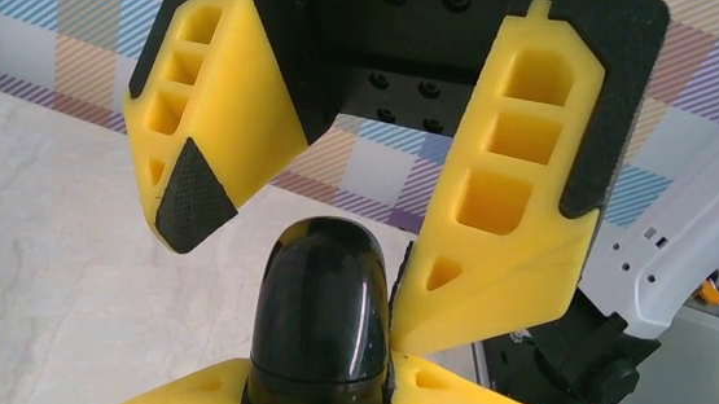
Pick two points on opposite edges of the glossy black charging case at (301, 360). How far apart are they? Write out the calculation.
True span ≈ 1.9 cm
Endpoints: (250, 359), (389, 364)
Span in pixels = √((389 − 250)² + (364 − 359)²) = 139 px
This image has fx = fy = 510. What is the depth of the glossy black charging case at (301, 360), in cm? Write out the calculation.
Distance from the camera = focal length × true span / span in pixels = 510 × 1.9 / 139 = 7.0 cm
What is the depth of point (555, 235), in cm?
7.9
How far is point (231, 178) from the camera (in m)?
0.130
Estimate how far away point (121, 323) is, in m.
0.429
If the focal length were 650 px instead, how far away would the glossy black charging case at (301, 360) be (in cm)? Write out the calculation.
Distance from the camera = focal length × true span / span in pixels = 650 × 1.9 / 139 = 8.9 cm
